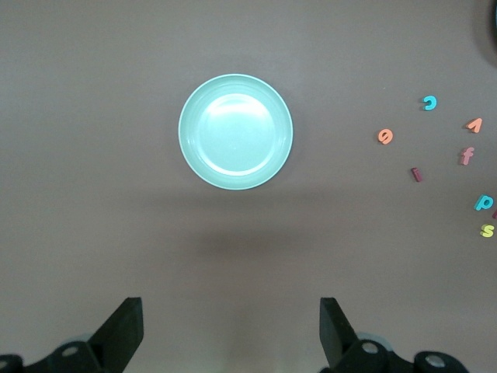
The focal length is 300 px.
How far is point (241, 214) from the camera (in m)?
0.57
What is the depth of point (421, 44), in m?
0.52
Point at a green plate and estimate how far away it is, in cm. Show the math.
Location: (235, 131)
Edges: (235, 74), (235, 189)
Span in the image = 189 − 74 = 115 px
Physical span ≈ 19.6 cm
Distance from the camera = focal length × physical span / span in the image = 300 × 19.6 / 115 = 51.1 cm
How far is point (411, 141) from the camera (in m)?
0.55
